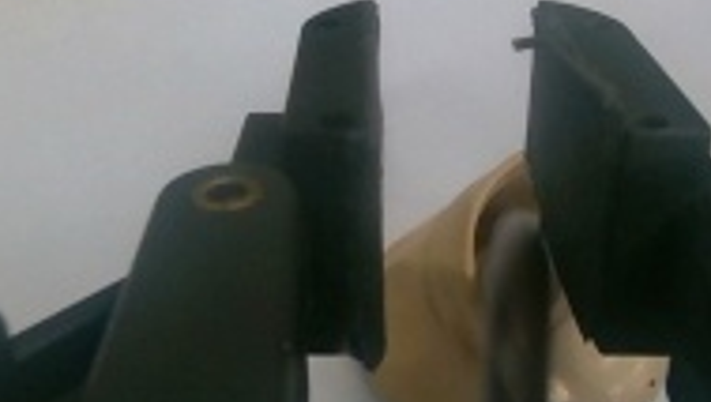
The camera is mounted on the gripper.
1. Compute the depth of the surface at 95,208 in camera coordinates. Tell me briefly.
The camera is 252 millimeters from the surface at 95,208.
2. Taking depth into account, what's the distance between the cup seen at 445,302 and the surface at 24,35? Tell me briefly.
About 161 millimeters.
3. Quick one: depth of the cup seen at 445,302? Tell me briefly.
Somewhere near 206 millimeters.
4. Between the surface at 54,110 and the surface at 509,31, which is further from where the shot was taken? Tell me briefly.
That's the surface at 509,31.
5. The surface at 675,54 is it farther from camera than the surface at 159,13?
Yes.
